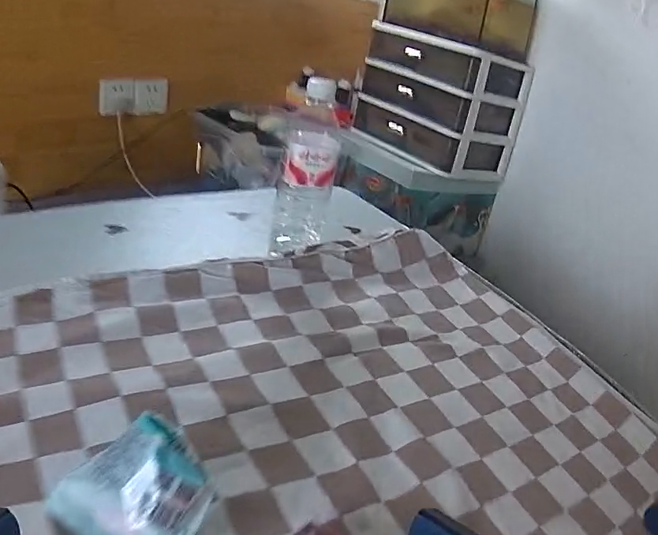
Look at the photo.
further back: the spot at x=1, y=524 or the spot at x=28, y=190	the spot at x=28, y=190
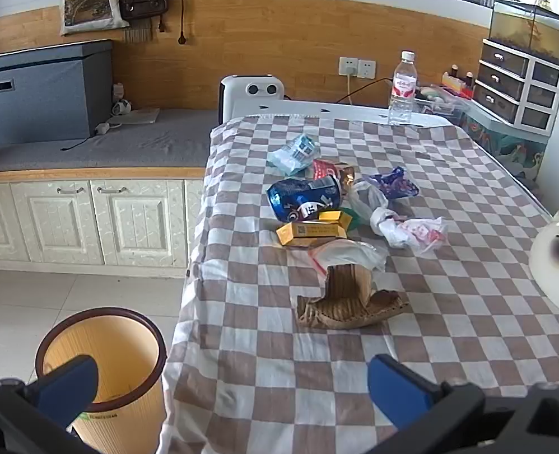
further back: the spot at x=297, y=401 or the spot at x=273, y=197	the spot at x=273, y=197
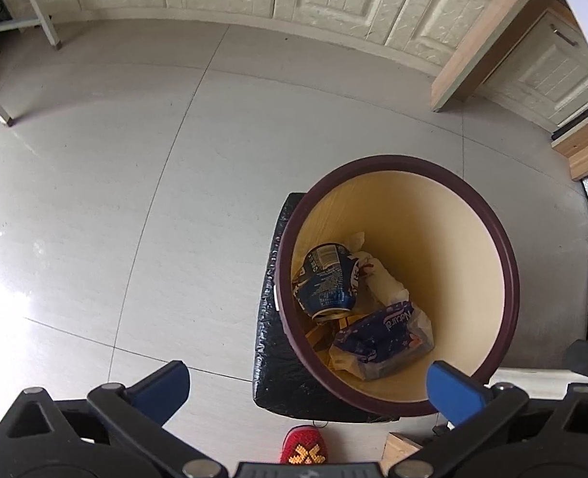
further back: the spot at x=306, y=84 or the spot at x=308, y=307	the spot at x=306, y=84
